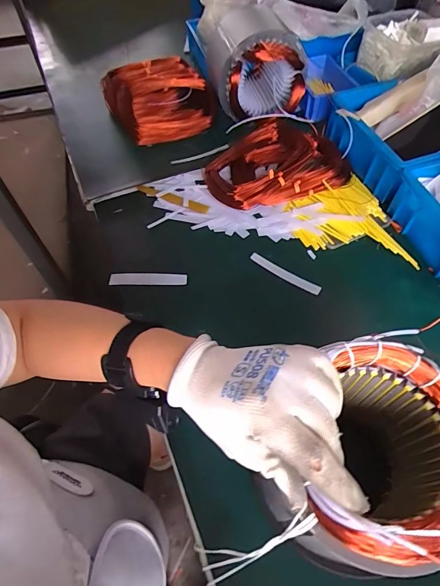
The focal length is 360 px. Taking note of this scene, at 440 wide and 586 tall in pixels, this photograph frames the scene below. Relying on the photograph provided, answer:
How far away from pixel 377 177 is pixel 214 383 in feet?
1.627

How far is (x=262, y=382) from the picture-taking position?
0.231 metres

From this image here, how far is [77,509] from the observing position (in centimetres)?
43.3

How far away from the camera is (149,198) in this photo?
59.9cm

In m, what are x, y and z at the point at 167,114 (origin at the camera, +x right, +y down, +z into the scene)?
(-0.100, -0.340, 0.692)

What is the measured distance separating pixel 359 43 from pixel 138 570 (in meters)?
0.931

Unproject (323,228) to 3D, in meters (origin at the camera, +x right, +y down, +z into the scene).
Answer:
(0.159, -0.099, 0.557)

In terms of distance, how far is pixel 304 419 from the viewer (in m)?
0.225

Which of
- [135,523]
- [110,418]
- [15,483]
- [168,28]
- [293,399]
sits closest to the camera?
[293,399]

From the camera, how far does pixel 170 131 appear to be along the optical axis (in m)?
0.656

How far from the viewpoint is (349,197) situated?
22.95 inches

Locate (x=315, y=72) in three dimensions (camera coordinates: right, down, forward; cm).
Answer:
(19.7, -45.2, 74.5)

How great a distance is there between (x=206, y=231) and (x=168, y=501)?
850mm

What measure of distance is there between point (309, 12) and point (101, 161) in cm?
47.6

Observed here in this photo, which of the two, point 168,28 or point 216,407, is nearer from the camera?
point 216,407

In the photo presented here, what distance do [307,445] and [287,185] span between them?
1.476ft

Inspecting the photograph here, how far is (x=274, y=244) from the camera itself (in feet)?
1.816

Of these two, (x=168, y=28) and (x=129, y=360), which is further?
(x=168, y=28)

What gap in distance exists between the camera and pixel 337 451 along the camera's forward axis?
23.0 centimetres

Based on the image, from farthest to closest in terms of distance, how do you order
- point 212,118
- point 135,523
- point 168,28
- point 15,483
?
point 168,28 > point 212,118 > point 135,523 > point 15,483

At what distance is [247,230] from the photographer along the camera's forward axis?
0.565m

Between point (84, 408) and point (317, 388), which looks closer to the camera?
point (317, 388)

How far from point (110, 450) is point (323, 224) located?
0.484 metres
